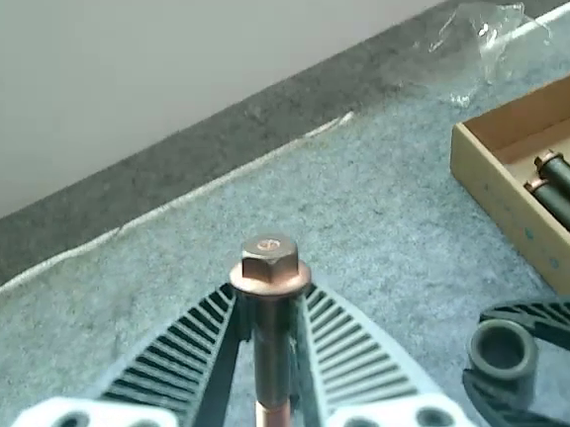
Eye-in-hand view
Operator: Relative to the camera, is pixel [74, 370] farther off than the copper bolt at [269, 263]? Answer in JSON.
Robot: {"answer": true}
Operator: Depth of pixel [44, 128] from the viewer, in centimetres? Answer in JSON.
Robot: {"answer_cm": 43.1}
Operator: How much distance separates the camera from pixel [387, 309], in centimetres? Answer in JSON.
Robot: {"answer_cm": 31.0}
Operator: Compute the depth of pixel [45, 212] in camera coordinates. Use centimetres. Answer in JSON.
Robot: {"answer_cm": 46.1}
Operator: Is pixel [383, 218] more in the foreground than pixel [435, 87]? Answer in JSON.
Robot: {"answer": true}
